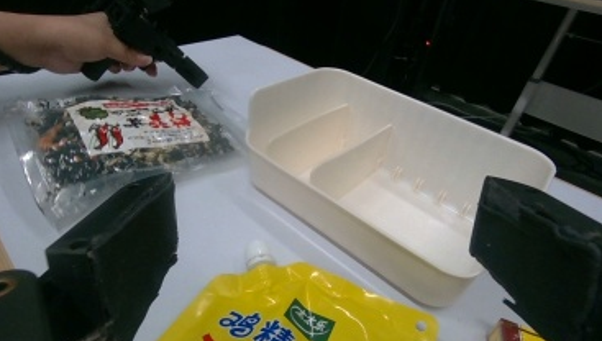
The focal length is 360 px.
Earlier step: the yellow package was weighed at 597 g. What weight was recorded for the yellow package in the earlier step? The yellow package was recorded at 597 g.
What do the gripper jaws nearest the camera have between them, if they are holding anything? The jaws are wide open and do not appear to be holding anything.
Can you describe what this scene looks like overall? A pale table holds an off-white plastic bin with dividers, a yellow spouted package with Chinese writing, and a clear bag of dark, mixed food. Black gripper jaws show at the lower left and right, and a hand with a black device reaches in at the upper left. The background is mostly dark.
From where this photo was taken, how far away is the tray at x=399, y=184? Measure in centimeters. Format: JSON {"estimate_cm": 37.9}
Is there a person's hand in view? Yes, at the upper left.
